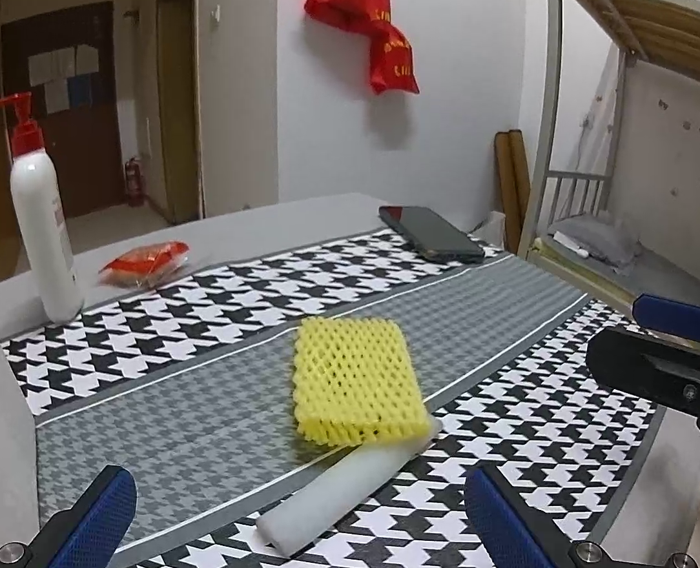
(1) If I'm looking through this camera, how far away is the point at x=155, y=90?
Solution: roughly 2.36 m
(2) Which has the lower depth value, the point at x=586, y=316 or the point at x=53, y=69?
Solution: the point at x=586, y=316
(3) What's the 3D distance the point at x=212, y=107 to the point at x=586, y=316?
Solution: roughly 1.79 m
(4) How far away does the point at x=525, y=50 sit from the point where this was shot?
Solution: roughly 1.95 m
